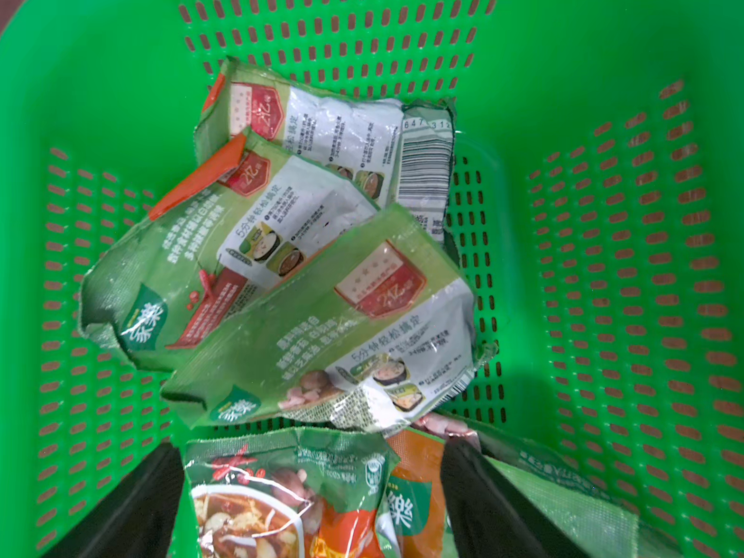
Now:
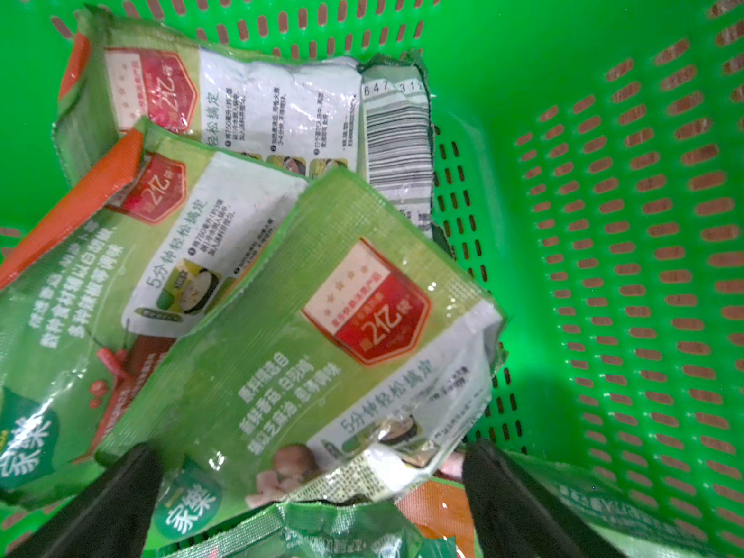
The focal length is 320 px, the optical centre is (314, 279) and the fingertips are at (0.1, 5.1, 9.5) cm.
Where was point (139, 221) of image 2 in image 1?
[236, 193]
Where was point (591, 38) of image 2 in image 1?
[582, 102]
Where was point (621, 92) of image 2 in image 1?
[602, 145]
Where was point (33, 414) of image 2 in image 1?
[156, 303]
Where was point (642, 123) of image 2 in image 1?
[614, 170]
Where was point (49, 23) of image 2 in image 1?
[201, 64]
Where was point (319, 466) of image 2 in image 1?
[332, 383]
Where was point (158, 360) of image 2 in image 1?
[231, 290]
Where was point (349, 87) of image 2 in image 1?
[393, 121]
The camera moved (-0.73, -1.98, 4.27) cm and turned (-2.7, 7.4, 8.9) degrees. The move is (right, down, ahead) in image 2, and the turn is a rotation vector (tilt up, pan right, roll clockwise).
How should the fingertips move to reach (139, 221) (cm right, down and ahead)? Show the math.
In image 1: (236, 193)
Lens distortion: small
Without the rotation = (236, 193) rotated by (2.7, -7.4, -8.9) degrees = (175, 190)
Parallax in x = 175 - 139 = 36 px
Pixels from centre = 175 - 314 = -139 px
Depth = (focal length × move right - pixels from centre × move ahead) / parallax = (320 × (-0.73) - (-139) × 4.27) / 36 = (-233.6 - (-593.53)) / 36 = 359.93 / 36 = 10.0 cm
Right of the camera = (x - centre x) × depth / focal length = (139 - 314) × 10.0 / 320 = -5.5 cm
Down from the camera = (y - centre y) × depth / focal length = (221 - 279) × 10.0 / 320 = -1.8 cm
From the fingertips = (right, down, depth) - fingertips = (-5.5, -1.8, 10.0) - (0.1, 5.1, 9.5) = (-5.6, -6.9, 0.5) cm
If I closed now, would that point be between the fingertips? no
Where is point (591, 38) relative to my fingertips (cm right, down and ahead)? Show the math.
In image 1: (582, 102)
Lens distortion: small
Without the rotation = (582, 102) rotated by (2.7, -7.4, -8.9) degrees = (496, 64)
Parallax in x = 496 - 591 = -95 px
Pixels from centre = 496 - 314 = 182 px
Depth = (focal length × move right - pixels from centre × move ahead) / parallax = (320 × (-0.73) - 182 × 4.27) / (-95) = (-233.6 - 777.14) / (-95) = -1010.74 / (-95) = 10.6 cm
Right of the camera ≈ 9.2 cm
Down from the camera ≈ -7.5 cm
From the fingertips = (right, down, depth) - fingertips = (9.2, -7.5, 10.6) - (0.1, 5.1, 9.5) = (9.1, -12.6, 1.1) cm
If I closed now, would that point be between the fingertips? no
